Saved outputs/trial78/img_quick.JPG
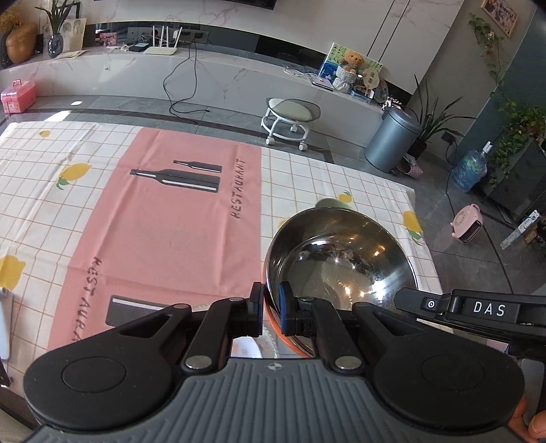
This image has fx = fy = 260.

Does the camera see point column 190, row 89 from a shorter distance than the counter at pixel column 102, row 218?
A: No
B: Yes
A
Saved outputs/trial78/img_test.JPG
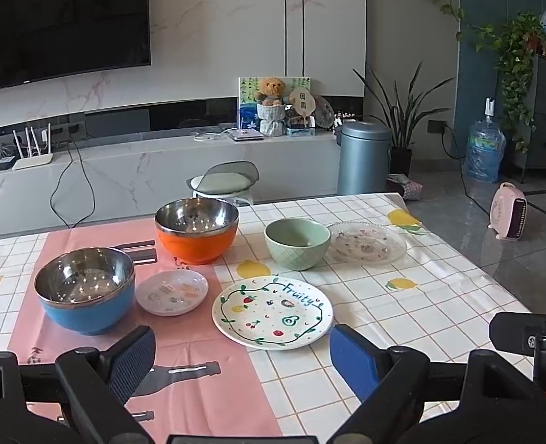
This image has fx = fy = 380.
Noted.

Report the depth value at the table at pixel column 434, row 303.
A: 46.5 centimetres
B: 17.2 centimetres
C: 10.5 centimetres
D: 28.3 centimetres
A
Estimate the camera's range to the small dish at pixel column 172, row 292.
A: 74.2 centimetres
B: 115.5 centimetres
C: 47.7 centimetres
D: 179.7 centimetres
C
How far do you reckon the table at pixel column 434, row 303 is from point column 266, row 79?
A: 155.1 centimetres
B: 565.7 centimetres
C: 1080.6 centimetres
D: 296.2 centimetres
A
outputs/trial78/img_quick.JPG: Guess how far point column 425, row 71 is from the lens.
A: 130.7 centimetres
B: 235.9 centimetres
A
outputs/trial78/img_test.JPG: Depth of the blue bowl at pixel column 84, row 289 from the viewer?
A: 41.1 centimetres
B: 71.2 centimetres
A
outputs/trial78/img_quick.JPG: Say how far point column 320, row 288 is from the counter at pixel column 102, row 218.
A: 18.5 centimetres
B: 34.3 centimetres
B
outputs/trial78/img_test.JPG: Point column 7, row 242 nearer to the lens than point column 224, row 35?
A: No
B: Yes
B
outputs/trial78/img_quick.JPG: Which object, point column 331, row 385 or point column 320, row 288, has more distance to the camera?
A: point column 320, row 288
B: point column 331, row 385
A
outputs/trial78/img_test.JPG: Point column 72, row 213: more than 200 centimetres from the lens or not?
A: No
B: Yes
A
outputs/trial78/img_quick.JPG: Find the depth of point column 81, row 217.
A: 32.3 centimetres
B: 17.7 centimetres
A
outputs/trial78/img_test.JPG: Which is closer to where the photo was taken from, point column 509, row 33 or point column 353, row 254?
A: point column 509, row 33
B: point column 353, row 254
B
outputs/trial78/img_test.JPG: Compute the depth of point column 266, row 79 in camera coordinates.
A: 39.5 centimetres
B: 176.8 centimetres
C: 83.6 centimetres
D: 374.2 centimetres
B
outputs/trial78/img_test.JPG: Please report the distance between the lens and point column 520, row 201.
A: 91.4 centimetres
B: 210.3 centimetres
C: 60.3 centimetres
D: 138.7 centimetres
D
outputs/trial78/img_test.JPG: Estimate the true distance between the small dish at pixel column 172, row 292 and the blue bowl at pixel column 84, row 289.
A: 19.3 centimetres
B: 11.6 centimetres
B
